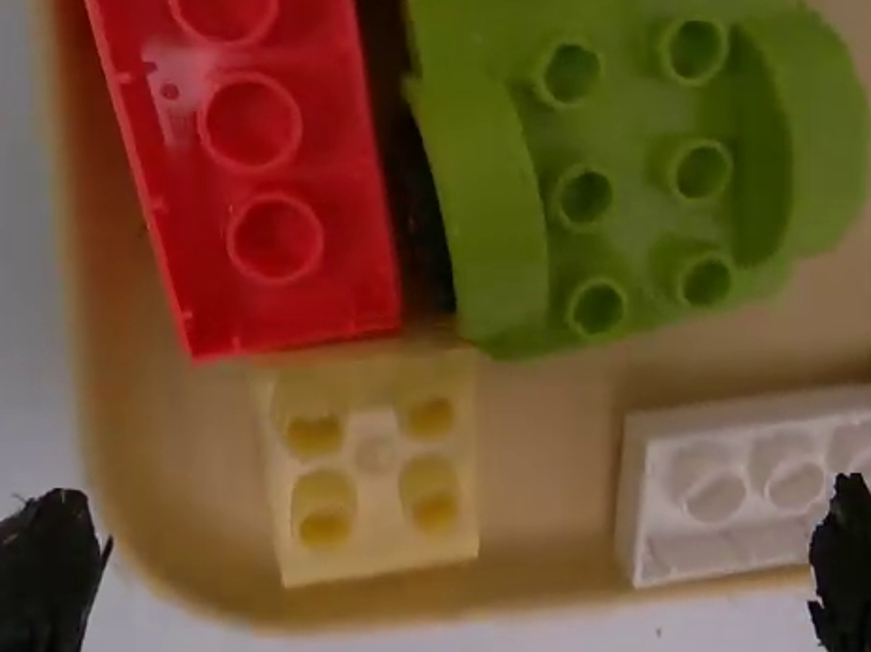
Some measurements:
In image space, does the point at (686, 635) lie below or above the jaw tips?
In the picture, the point at (686, 635) is below the jaw tips.
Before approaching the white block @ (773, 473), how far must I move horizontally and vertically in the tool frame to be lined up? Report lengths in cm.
Aligning the claw with the white block @ (773, 473) in gripper coordinates takes 6.1 cm to the right and 2.3 cm down.
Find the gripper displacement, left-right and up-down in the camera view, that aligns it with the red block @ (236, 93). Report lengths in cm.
Shift it 2.8 cm to the left and 5.1 cm up.
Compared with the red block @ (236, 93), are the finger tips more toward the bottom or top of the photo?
The finger tips are nearer the bottom of the photo than the red block @ (236, 93).
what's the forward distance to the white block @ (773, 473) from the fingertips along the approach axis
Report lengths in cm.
About 3.7 cm, forward only.
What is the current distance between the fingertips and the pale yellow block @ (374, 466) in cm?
I'd put it at 2.1 cm.
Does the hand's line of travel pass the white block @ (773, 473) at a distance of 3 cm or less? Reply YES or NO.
NO.
